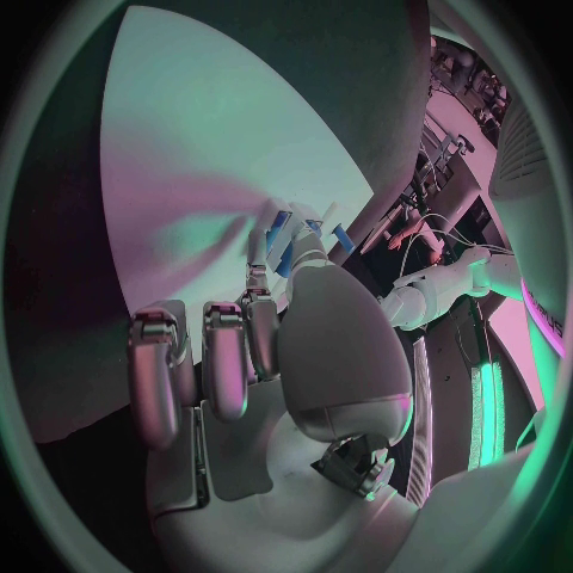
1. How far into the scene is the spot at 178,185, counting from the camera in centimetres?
about 7.0 cm
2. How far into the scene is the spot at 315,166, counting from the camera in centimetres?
about 12.9 cm
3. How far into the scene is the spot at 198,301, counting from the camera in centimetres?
about 15.8 cm
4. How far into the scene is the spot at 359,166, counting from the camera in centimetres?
about 17.6 cm
